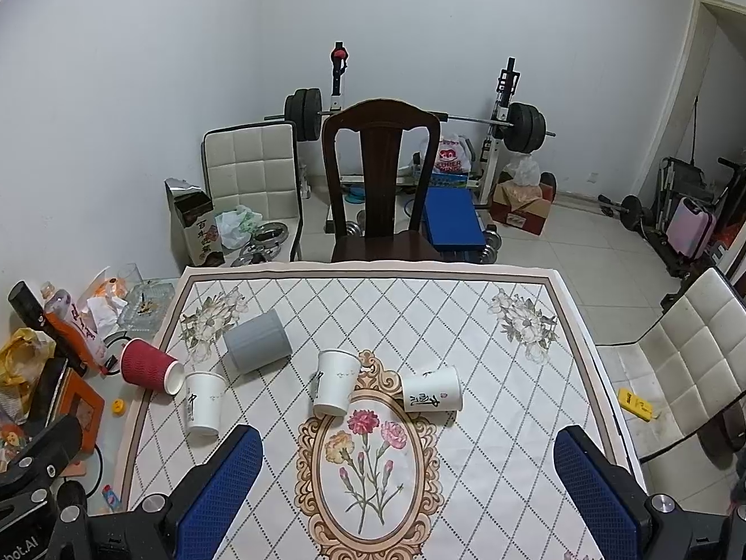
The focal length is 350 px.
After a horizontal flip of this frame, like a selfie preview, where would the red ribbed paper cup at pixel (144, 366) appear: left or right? right
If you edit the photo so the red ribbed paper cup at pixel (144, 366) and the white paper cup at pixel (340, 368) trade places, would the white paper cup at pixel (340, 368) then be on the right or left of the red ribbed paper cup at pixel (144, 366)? left
